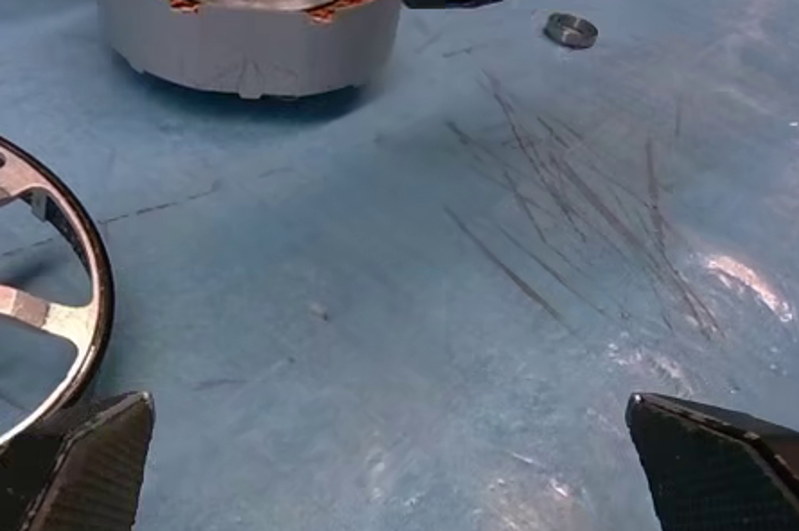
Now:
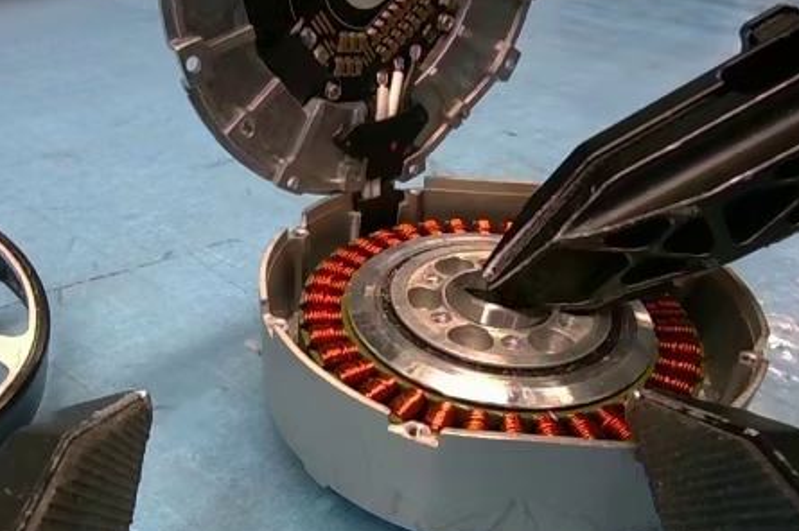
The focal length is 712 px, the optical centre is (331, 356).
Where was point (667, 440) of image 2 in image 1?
on the gripper
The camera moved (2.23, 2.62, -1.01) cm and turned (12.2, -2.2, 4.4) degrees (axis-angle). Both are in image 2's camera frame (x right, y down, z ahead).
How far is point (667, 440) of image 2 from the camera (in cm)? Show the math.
Same point in image 1: it moves with the camera, so can't triangulate
Estimated depth ≈ 9.2 cm
